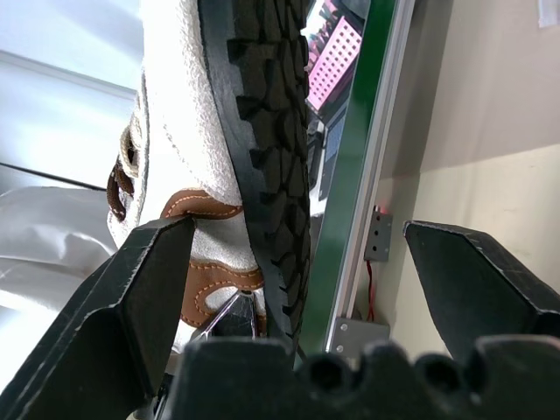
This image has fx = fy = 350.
Now determine: the black sole located at (262, 105) or the surface at (447, 101), which is farther from the camera?
[A] the surface at (447, 101) [B] the black sole located at (262, 105)
A
Now determine: the surface at (516, 104) or the surface at (181, 53), which is farther from the camera?
[A] the surface at (516, 104) [B] the surface at (181, 53)
A
Now determine: the surface at (206, 64) or the surface at (504, 215), which is farther from the camera?
[A] the surface at (504, 215) [B] the surface at (206, 64)
A
Now determine: the surface at (523, 131) or the surface at (298, 135), which is farther from the camera?
[A] the surface at (523, 131) [B] the surface at (298, 135)
A
How much is the distance from the black sole located at (262, 105) to the surface at (447, 101)?
[A] 1.723 m [B] 0.372 m [C] 0.801 m
B
